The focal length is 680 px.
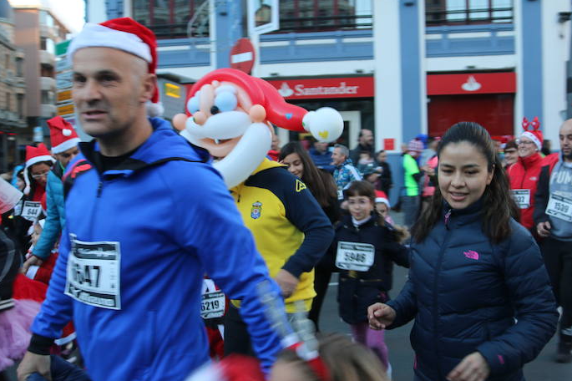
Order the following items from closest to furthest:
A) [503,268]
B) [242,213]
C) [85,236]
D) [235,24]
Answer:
[85,236]
[503,268]
[242,213]
[235,24]

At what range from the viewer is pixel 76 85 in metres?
2.03

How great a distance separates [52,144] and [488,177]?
4.01 meters

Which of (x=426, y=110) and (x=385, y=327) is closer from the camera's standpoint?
(x=385, y=327)

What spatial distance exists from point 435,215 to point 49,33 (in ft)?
244

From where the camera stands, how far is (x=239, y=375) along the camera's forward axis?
1.63 metres

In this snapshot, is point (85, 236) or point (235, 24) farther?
point (235, 24)

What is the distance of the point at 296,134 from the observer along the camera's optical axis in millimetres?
18652

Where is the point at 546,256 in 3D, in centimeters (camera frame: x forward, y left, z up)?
(637, -238, -61)

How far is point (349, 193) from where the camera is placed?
197 inches

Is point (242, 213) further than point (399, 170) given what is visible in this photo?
No

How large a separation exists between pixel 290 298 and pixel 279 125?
1235 millimetres

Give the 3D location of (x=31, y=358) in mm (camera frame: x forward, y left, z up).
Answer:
(2340, 888, -587)

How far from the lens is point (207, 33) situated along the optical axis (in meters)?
19.5

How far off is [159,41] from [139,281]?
1853cm

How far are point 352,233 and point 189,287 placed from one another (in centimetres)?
319

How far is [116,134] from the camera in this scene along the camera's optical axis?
2025 mm

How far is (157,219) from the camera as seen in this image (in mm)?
1917

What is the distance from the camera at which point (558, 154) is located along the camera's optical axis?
669 centimetres

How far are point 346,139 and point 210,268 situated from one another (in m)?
17.4

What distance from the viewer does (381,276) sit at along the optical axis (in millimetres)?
4998

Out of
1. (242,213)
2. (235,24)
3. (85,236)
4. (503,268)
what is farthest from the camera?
(235,24)

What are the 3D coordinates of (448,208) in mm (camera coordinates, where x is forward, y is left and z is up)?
(2779, -654, -72)
